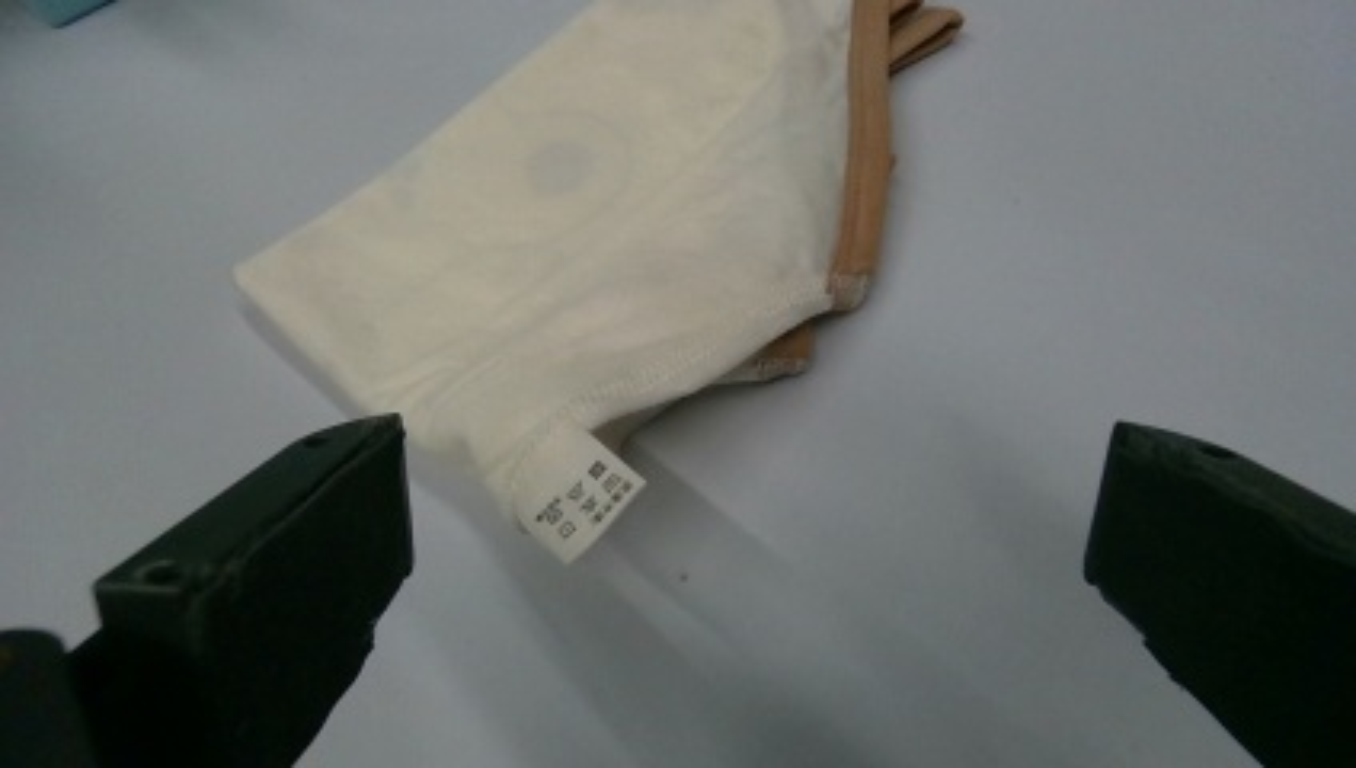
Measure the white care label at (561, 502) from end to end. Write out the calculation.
Actual size ≈ 1.9 cm
Opposite edges: (535, 533), (605, 450)
Size in pixels = √((605 − 535)² + (533 − 450)²) = 109 px
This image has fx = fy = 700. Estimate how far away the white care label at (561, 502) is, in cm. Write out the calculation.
Depth = focal length × actual size ÷ size in pixels = 700 × 1.9 ÷ 109 = 12.2 cm
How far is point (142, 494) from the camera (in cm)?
17.5
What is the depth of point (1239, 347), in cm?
15.4
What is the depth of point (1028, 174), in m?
0.191
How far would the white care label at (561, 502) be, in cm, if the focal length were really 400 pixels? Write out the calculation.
Depth = focal length × actual size ÷ size in pixels = 400 × 1.9 ÷ 109 = 7.0 cm
